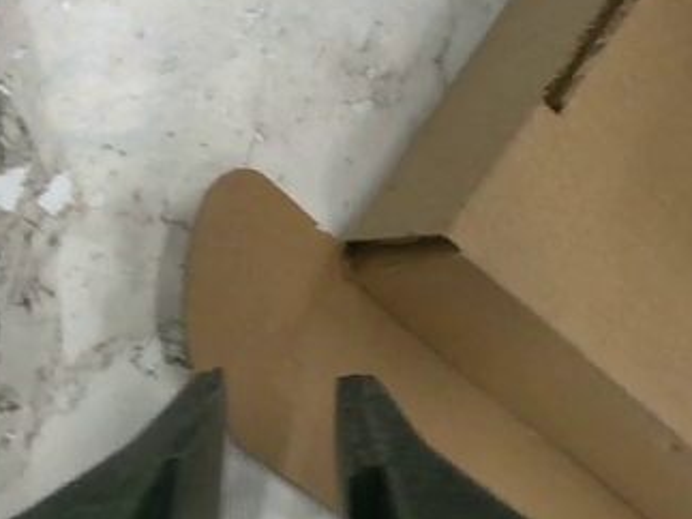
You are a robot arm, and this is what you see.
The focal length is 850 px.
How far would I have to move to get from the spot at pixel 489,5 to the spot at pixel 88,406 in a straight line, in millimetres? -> 130
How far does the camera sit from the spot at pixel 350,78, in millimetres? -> 191
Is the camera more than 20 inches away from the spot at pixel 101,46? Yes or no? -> No.
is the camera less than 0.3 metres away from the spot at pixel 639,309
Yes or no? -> Yes.
